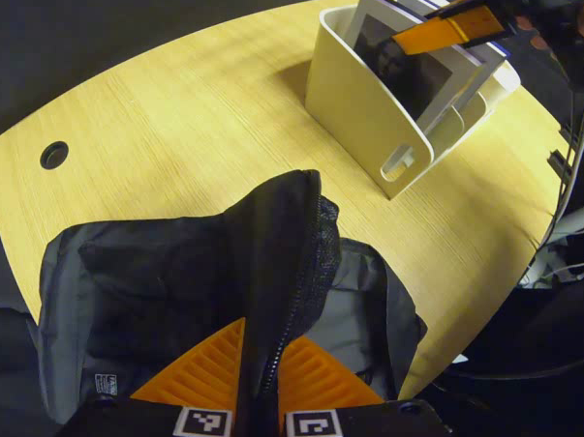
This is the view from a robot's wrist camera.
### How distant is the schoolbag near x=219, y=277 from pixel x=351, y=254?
About 156 millimeters, straight-line.

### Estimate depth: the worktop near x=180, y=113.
Close to 445 millimeters.

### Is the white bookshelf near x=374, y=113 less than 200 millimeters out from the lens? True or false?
false

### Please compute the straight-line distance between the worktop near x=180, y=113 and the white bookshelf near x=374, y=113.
The distance is about 298 millimeters.

